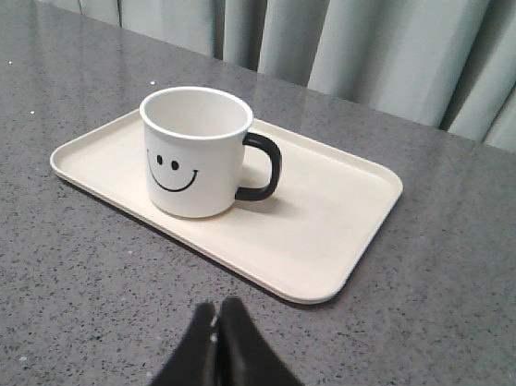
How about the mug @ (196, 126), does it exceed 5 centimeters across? Yes
